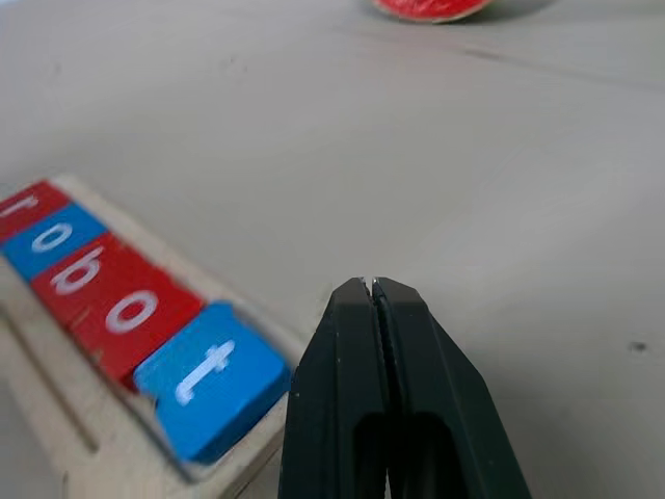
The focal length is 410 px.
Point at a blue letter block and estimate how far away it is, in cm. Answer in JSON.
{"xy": [215, 376], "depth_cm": 9.5}
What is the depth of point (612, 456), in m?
0.080
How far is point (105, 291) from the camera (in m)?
0.124
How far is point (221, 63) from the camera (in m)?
0.262
